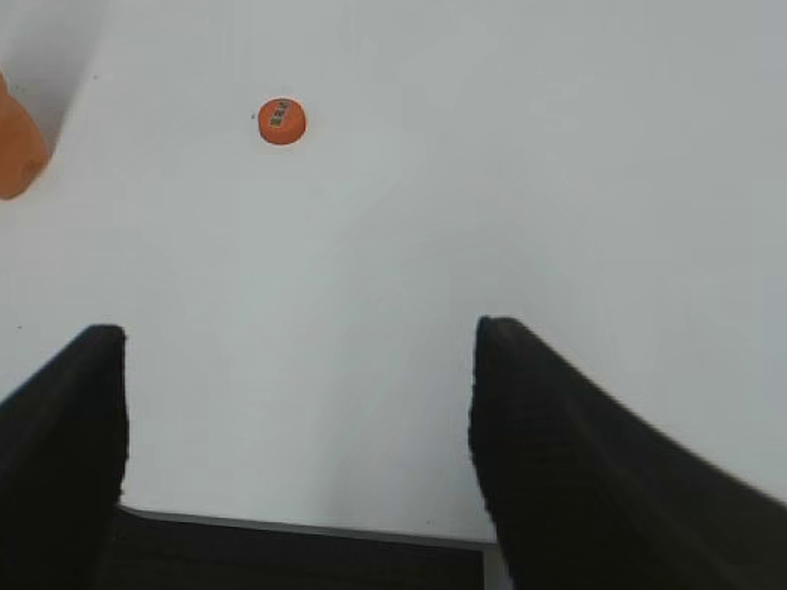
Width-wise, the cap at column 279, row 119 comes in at 2.9 centimeters.
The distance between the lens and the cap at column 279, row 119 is 44.5 centimeters.
